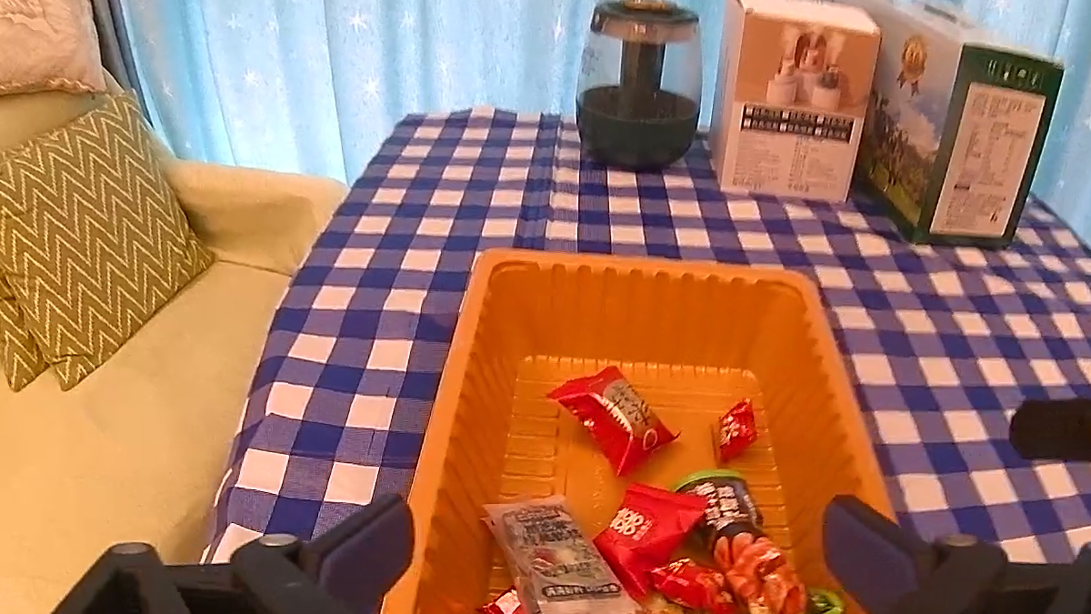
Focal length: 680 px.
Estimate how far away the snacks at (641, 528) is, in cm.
33.1
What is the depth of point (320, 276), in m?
0.49
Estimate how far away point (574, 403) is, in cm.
37.3
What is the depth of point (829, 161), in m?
0.63
